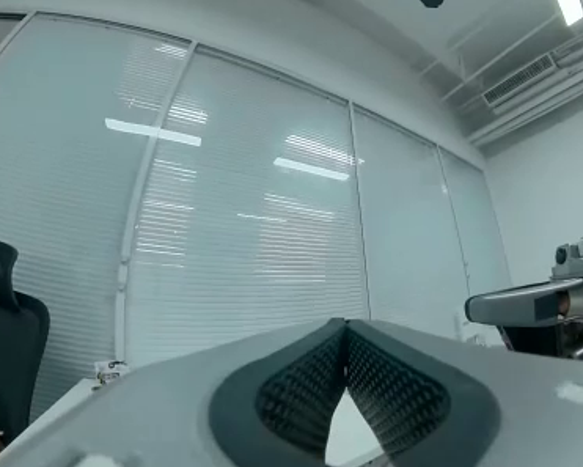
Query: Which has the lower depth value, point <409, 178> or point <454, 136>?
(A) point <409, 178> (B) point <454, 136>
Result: A
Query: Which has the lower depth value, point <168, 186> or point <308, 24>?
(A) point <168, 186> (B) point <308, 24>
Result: A
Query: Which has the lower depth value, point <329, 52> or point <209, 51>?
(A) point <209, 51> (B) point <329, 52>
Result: A
